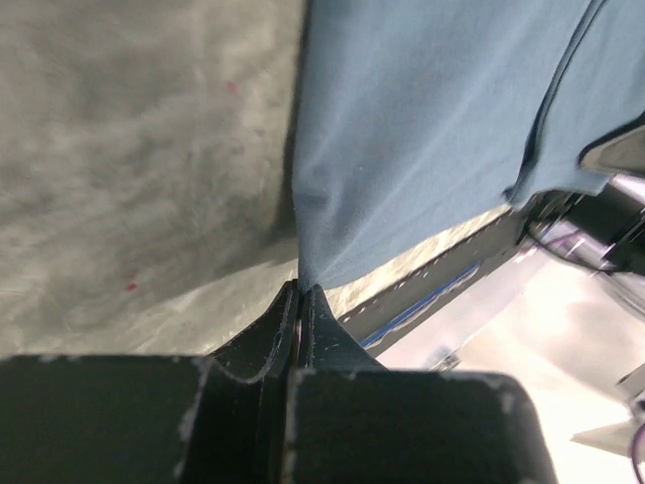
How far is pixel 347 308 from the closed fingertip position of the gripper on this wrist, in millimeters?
107

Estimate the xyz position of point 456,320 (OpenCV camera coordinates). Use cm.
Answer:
(18.8, 10.6, 55.0)

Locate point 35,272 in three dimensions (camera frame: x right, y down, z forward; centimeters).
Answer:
(-7.1, 0.7, 9.7)

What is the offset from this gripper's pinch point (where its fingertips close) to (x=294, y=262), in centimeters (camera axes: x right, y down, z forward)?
(-0.6, -1.0, 2.4)

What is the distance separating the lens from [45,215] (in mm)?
89

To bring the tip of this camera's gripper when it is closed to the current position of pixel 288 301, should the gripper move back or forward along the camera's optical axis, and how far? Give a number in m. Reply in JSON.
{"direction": "back", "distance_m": 0.030}

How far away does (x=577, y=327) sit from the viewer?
3.035 ft

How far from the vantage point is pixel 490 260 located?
1.345 ft

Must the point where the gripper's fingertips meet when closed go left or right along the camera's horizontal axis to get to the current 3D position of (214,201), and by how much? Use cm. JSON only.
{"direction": "left", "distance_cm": 2.6}

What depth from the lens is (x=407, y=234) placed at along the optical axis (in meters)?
0.207

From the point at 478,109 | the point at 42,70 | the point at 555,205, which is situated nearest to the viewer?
the point at 42,70

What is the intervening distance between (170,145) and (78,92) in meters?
0.024

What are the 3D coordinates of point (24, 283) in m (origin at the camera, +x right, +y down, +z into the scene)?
(-0.074, 0.010, 0.097)

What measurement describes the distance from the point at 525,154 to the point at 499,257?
0.235 metres

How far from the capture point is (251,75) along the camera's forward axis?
9.9 cm

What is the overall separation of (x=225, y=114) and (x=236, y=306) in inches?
3.50

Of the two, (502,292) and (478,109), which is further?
(502,292)

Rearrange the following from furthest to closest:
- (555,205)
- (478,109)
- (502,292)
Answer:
(502,292) → (555,205) → (478,109)

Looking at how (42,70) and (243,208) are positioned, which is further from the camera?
(243,208)

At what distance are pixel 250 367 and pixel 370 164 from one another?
0.311ft

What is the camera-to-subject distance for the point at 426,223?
21.3cm

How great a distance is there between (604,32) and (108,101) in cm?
21.1

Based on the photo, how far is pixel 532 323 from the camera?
3.298ft

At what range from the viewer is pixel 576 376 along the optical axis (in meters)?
0.977

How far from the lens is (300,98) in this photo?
0.113 m

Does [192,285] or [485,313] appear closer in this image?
[192,285]

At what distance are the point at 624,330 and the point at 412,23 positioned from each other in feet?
3.273
